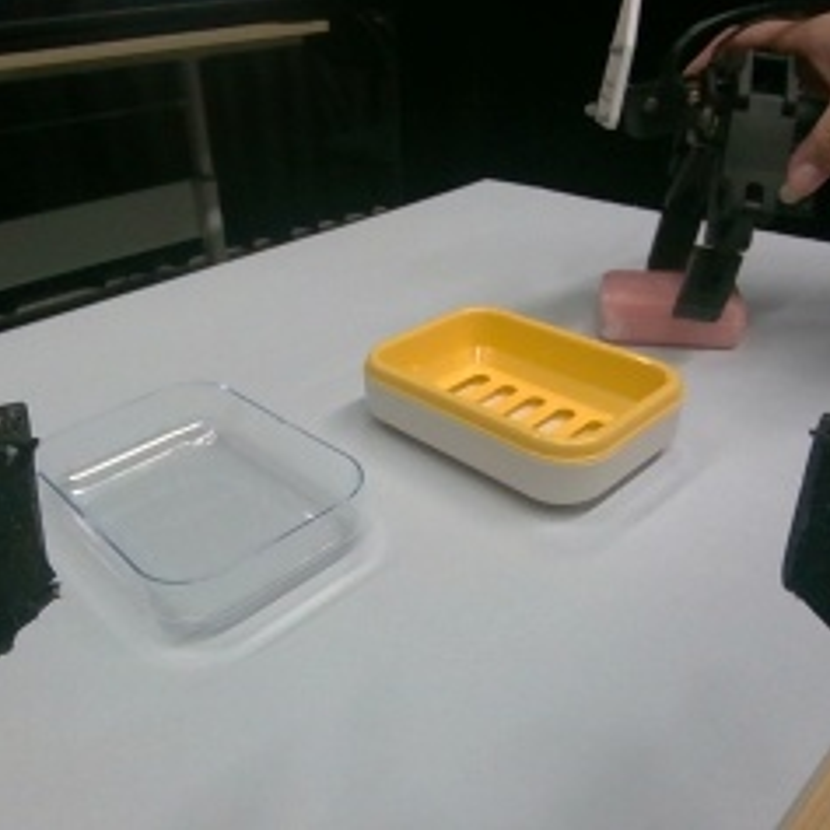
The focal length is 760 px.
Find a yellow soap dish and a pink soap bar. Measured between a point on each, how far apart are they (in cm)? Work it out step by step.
Yellow soap dish: pixel (516, 393), depth: about 37.6 cm
Pink soap bar: pixel (639, 292), depth: about 43.1 cm
Difference across the image: about 10.2 cm
Depth difference = 43.1 - 37.6 = 5.5 cm
Total distance = sqrt(difference across the image^2 + depth difference^2) = sqrt(10.2^2 + 5.5^2) = 11.6 cm
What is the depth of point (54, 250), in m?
1.851
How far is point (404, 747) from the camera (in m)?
0.221
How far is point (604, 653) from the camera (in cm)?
24.7
